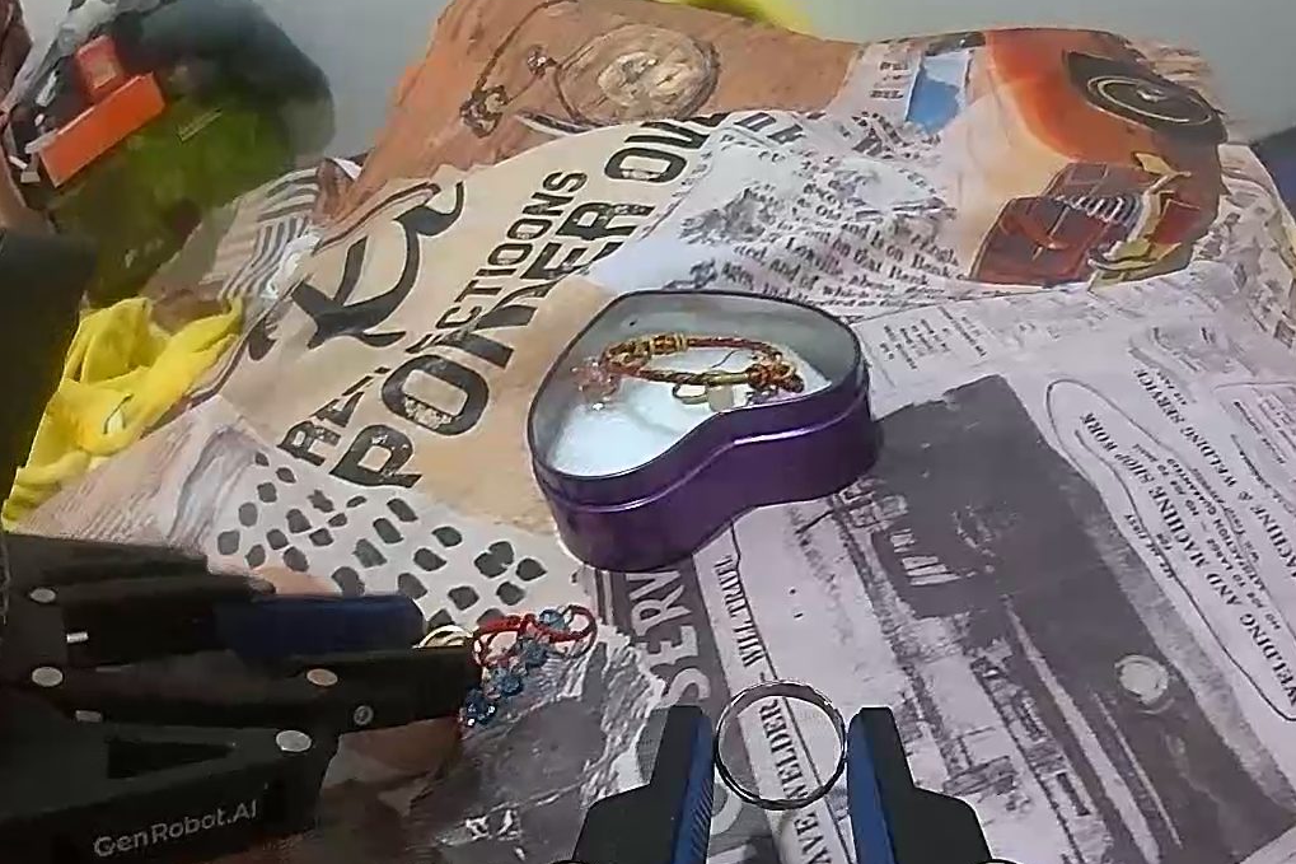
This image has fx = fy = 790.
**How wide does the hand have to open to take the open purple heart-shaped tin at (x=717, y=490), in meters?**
The open purple heart-shaped tin at (x=717, y=490): about 0.101m.

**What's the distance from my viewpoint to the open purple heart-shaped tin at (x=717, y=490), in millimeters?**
The open purple heart-shaped tin at (x=717, y=490) sits about 216mm away.

